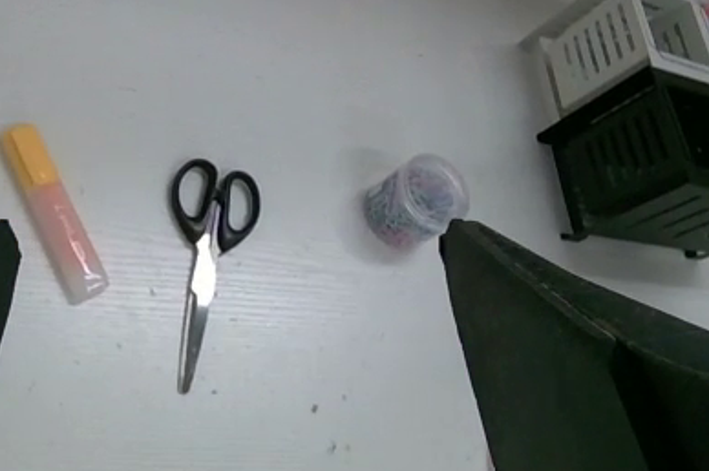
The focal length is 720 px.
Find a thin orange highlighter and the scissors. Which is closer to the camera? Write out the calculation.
Thin orange highlighter: pixel (75, 260), depth ~ 43.1 cm
Scissors: pixel (205, 227), depth ~ 48.4 cm
Compare the depths: 43.1 < 48.4
Answer: thin orange highlighter
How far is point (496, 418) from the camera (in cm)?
12.2
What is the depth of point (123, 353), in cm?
42.9
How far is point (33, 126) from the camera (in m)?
0.453
